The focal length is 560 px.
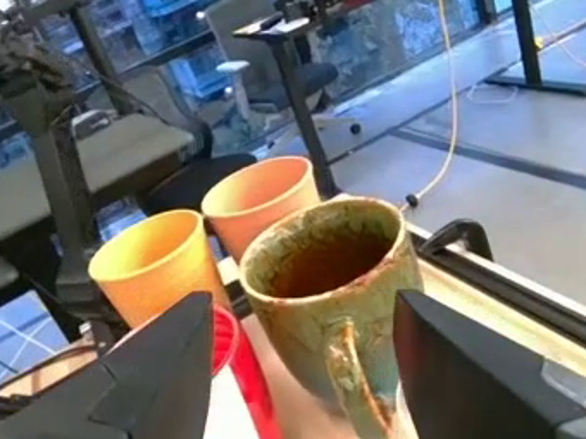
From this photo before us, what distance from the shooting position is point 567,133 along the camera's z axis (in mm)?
2761

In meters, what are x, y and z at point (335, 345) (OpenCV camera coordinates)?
(0.020, 0.061, 0.272)

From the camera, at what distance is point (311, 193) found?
392 mm

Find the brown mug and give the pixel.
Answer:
(336, 290)

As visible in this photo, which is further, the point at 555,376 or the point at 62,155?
the point at 62,155

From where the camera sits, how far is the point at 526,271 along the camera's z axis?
2.00 m

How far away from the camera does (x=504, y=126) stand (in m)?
3.08

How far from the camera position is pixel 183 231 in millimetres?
410

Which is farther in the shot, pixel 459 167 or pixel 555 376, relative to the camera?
pixel 459 167

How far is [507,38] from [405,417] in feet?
14.70

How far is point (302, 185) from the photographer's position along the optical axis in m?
0.39

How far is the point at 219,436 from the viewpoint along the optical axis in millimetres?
279

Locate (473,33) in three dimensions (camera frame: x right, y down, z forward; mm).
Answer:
(1462, -1522, 4630)

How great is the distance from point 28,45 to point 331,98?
371.4 cm

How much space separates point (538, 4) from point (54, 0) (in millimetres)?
4541

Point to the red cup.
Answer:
(233,422)

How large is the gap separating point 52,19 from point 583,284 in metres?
1.78

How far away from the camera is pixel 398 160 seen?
3.14m

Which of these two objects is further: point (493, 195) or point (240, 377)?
point (493, 195)
